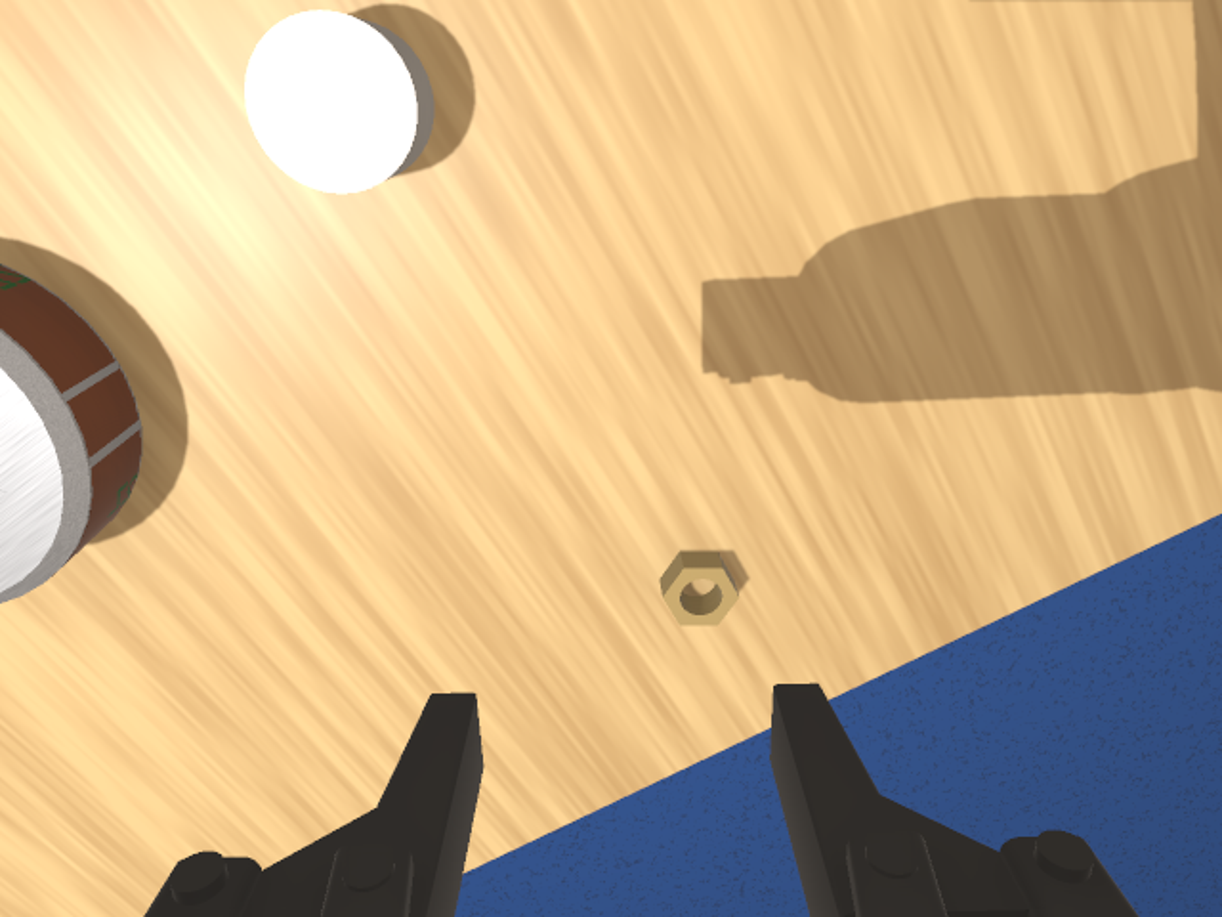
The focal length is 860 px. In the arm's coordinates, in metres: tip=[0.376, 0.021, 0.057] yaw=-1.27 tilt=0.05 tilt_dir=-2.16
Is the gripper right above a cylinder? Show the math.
Cylinder: pixel (338, 100)
Where the gripper would land: (598, 379)
Error right in the image ≈ -0.052 m
Error up in the image ≈ 0.071 m
Image right, in the arm's axes = (cos(yaw), sin(yaw)) = (cos(-1.27), sin(-1.27)) = (0.296, -0.955)
Image up, in the arm's axes = (-sin(yaw), cos(yaw)) = (0.955, 0.296)
Move = error right × image right + error up × image up = -0.052 × (0.296, -0.955) + 0.071 × (0.955, 0.296) = (0.052, 0.071) m
Goal = tip + move = (0.376, 0.021) + (0.052, 0.071) = (0.428, 0.092) m
Length of the move = √(0.052² + 0.071²) = 0.088 m
Lined up (within 0.02 m)? 0.088 ≥ 0.02, so no
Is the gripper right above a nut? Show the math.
Nut: pixel (697, 604)
Where the gripper would land: (598, 379)
Error right in the image ≈ 0.026 m
Error up in the image ≈ -0.070 m
Image right, in the arm's axes = (cos(yaw), sin(yaw)) = (cos(-1.27), sin(-1.27)) = (0.296, -0.955)
Image up, in the arm's axes = (-sin(yaw), cos(yaw)) = (0.955, 0.296)
Move = error right × image right + error up × image up = 0.026 × (0.296, -0.955) + (-0.070) × (0.955, 0.296) = (-0.059, -0.046) m
Goal = tip + move = (0.376, 0.021) + (-0.059, -0.046) = (0.317, -0.025) m
Length of the move = √((-0.059)² + (-0.046)²) = 0.075 m
Lined up (within 0.02 m)? 0.075 ≥ 0.02, so no
